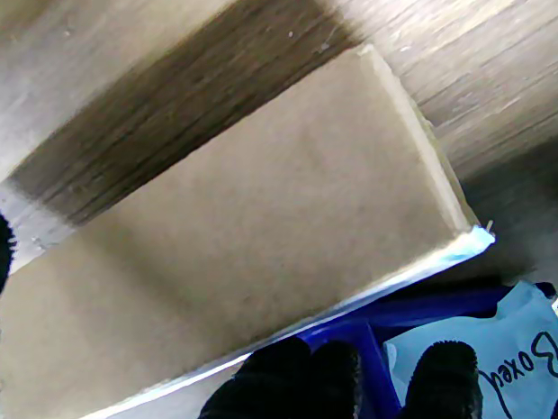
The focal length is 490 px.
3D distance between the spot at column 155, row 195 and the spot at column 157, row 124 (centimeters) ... 2.4
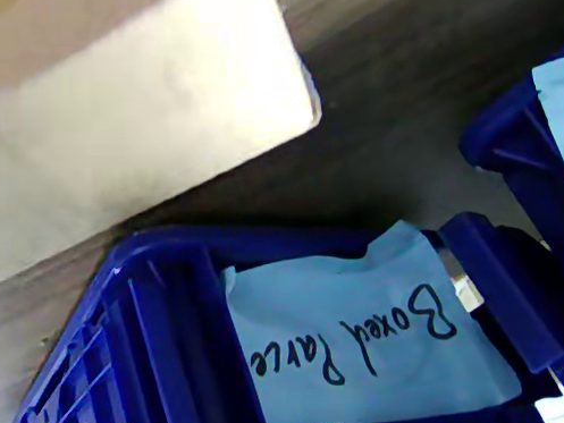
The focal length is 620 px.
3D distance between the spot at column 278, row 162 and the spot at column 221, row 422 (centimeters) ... 10.9
